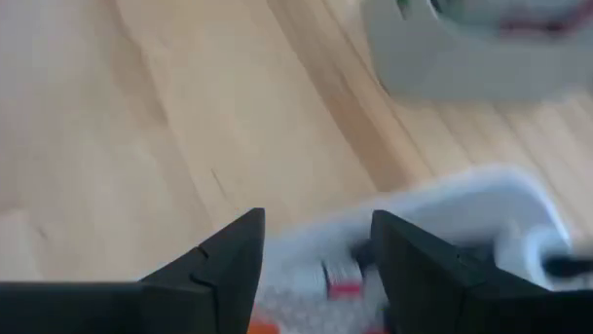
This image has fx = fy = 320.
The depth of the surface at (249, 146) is 22.3 centimeters.
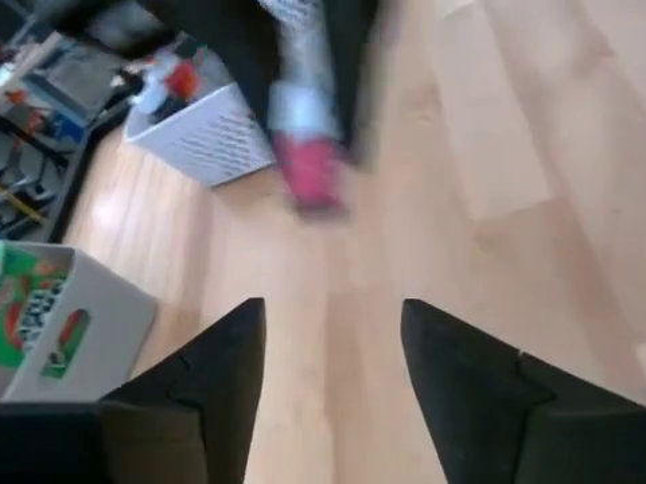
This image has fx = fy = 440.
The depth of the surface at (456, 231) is 24.8 centimeters.
